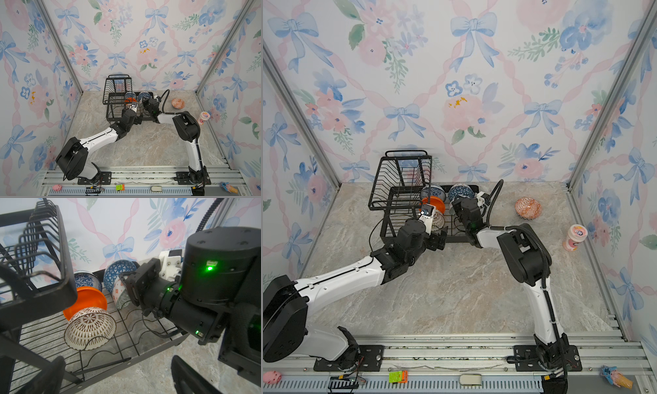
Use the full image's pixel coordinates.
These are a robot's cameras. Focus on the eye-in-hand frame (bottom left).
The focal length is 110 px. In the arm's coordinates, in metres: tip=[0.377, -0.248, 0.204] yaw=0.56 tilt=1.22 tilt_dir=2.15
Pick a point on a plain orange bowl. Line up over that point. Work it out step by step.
Plain orange bowl: at (89, 298)
Spot straight below the gripper: (122, 390)
Gap right in the picture ≈ -0.083 m
Gap up in the picture ≈ 0.181 m
Picture right, in the arm's axes = (cos(yaw), sin(yaw)) = (cos(0.56), sin(0.56)) = (0.847, 0.531)
Picture up, in the arm's axes = (-sin(yaw), cos(yaw)) = (-0.531, 0.847)
Move = gap right × picture right + gap up × picture up = -0.083 × (0.847, 0.531) + 0.181 × (-0.531, 0.847) = (-0.166, 0.109) m
New position = tip + move = (0.377, -0.248) + (-0.166, 0.109) = (0.211, -0.139) m
Length of the move = √((-0.166)² + 0.109²) = 0.199 m
Lined up already (within 0.02 m)? 0.199 ≥ 0.02, so no
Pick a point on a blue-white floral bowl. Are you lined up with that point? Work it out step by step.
Blue-white floral bowl: at (86, 280)
Spot straight below the gripper: (122, 390)
Gap right in the picture ≈ -0.110 m
Gap up in the picture ≈ 0.265 m
Picture right, in the arm's axes = (cos(yaw), sin(yaw)) = (cos(0.56), sin(0.56)) = (0.847, 0.531)
Picture up, in the arm's axes = (-sin(yaw), cos(yaw)) = (-0.531, 0.847)
Move = gap right × picture right + gap up × picture up = -0.110 × (0.847, 0.531) + 0.265 × (-0.531, 0.847) = (-0.234, 0.166) m
New position = tip + move = (0.377, -0.248) + (-0.234, 0.166) = (0.143, -0.082) m
Length of the move = √((-0.234)² + 0.166²) = 0.287 m
Lined up (within 0.02 m)? 0.287 ≥ 0.02, so no
